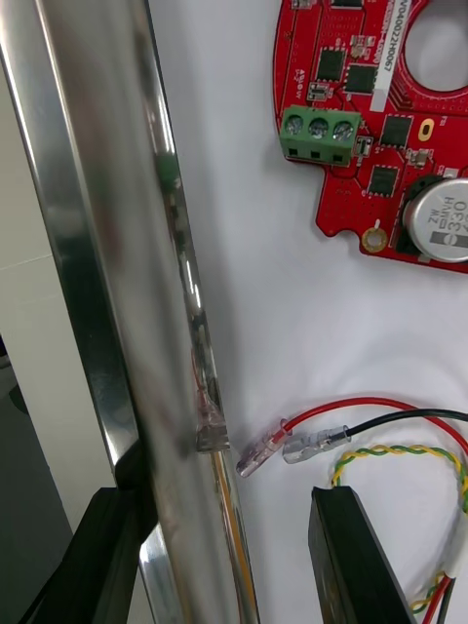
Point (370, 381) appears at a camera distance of 0.113 metres.
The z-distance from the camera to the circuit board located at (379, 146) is 0.088 metres.
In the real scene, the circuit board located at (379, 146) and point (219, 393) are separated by 0.082 metres, point to point.
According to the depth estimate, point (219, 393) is 0.123 metres from the camera.
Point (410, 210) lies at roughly 0.079 metres from the camera.
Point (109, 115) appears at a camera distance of 0.083 metres.
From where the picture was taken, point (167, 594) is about 0.112 metres away.
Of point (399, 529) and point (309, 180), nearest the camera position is point (309, 180).
